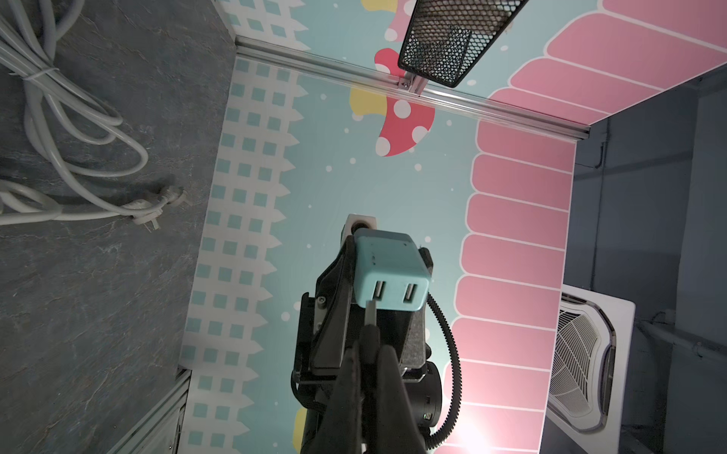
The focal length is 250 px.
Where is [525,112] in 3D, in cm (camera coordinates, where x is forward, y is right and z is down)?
(68.9, 43.0, -27.3)

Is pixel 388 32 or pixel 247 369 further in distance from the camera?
pixel 247 369

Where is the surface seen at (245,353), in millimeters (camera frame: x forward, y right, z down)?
(609, -290, 300)

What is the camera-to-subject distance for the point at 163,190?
1.300ft

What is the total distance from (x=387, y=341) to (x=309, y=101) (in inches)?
23.92

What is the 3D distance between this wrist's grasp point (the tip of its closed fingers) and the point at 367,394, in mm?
13

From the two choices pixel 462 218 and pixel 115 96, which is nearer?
pixel 115 96

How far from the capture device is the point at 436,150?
2.236 ft

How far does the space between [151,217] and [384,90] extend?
55.8 centimetres

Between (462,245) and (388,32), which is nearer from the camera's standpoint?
(388,32)

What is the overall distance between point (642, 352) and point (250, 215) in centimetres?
229.6

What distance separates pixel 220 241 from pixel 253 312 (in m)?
0.178

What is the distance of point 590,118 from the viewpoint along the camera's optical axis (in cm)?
68.1

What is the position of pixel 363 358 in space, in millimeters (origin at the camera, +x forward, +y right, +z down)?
(88, -1, 45)

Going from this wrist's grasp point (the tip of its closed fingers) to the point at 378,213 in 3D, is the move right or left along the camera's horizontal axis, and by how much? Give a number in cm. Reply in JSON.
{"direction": "right", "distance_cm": 3.2}

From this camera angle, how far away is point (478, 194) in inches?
27.13

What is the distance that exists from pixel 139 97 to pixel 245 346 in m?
0.517

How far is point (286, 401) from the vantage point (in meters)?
0.616

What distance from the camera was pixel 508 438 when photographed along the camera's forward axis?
68.1 centimetres

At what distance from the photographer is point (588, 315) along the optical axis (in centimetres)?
165.9

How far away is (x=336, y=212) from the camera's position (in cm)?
64.6

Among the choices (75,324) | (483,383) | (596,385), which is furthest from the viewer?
(596,385)

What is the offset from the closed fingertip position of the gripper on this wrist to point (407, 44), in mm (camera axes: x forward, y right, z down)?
(207, 49, -247)

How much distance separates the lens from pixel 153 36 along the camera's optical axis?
1.115ft

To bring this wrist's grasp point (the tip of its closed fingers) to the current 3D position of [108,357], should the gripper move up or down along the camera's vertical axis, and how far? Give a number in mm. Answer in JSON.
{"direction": "down", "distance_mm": 128}

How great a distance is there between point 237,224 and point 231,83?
0.329m

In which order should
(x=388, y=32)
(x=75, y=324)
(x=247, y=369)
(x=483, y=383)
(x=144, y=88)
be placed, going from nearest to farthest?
(x=75, y=324) < (x=144, y=88) < (x=388, y=32) < (x=247, y=369) < (x=483, y=383)
